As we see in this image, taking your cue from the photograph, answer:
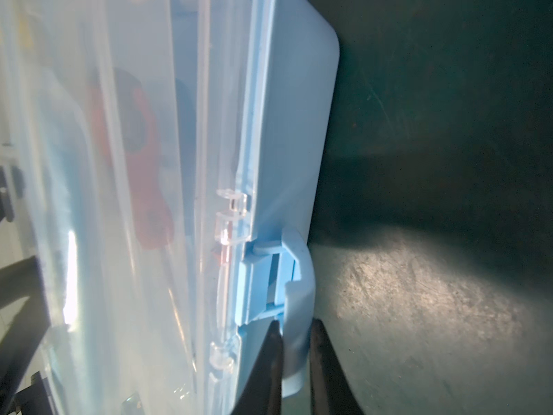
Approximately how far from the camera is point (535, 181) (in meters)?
0.092

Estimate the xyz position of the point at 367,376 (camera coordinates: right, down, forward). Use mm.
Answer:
(61, 105, 154)

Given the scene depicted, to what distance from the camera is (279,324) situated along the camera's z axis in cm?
9.1

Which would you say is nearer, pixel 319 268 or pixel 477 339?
pixel 477 339

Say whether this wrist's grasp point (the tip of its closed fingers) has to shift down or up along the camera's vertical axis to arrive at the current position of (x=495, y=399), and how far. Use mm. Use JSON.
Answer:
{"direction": "down", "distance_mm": 39}

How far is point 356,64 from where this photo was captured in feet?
0.426

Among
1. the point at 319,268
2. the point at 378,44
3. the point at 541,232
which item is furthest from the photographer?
the point at 319,268

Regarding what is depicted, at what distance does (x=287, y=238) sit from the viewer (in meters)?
0.115

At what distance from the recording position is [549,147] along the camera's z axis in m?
0.088

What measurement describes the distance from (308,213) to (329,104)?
64 millimetres

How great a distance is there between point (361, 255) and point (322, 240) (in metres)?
0.027

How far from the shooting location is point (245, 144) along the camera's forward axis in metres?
0.095

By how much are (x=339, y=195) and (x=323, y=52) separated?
0.248ft

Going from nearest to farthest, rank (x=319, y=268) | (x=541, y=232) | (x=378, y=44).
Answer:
(x=541, y=232), (x=378, y=44), (x=319, y=268)

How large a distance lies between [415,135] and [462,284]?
0.243ft

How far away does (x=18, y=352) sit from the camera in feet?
0.325

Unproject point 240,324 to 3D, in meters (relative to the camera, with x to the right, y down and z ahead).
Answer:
(-0.017, 0.053, 0.115)

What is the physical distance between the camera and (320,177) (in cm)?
15.4

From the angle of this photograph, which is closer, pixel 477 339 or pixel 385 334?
pixel 477 339

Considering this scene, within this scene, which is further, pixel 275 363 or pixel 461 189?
pixel 461 189

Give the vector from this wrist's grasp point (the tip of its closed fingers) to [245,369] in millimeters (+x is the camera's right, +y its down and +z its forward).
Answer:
(-21, 31, 30)

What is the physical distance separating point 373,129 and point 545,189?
7.6 cm

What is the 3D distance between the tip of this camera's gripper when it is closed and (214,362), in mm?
53

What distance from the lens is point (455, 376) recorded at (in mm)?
121

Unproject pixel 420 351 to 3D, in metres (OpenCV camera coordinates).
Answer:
(0.083, 0.077, 0.130)

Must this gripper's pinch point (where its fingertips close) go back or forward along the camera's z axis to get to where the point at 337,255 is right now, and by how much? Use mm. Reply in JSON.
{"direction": "forward", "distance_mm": 59}
